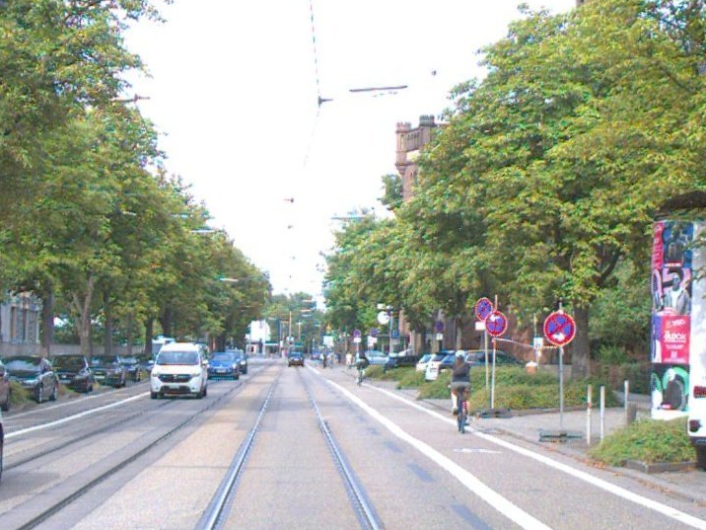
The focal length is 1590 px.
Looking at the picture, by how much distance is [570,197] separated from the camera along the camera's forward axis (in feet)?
155

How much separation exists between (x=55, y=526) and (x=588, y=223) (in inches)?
1172

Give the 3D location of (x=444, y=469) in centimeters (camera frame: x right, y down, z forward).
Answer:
(124, 263, 2148)

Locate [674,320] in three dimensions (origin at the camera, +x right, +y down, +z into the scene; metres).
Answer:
(5.93, 0.97, 29.54)

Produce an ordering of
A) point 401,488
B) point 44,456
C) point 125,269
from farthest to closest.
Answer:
point 125,269 → point 44,456 → point 401,488

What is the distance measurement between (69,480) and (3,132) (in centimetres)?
1795

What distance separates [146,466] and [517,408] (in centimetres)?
2216

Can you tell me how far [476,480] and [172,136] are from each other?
159 ft

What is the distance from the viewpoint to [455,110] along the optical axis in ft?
149

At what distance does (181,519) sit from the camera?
1440 centimetres

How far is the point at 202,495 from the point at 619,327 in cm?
4700

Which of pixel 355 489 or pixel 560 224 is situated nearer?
pixel 355 489

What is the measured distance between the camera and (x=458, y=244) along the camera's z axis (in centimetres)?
7118

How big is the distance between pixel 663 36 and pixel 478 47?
2290 centimetres

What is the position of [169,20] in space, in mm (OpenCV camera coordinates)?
(-4199, -5296, 36498)

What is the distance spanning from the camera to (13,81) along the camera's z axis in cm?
3495

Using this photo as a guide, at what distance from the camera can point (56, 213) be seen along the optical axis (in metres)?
46.4

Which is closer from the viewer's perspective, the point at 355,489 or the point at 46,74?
the point at 355,489

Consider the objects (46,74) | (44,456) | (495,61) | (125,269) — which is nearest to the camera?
(44,456)

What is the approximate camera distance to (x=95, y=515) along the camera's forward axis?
1475cm

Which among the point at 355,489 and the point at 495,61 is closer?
the point at 355,489

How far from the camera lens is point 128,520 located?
14277 mm

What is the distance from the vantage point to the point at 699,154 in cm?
2520
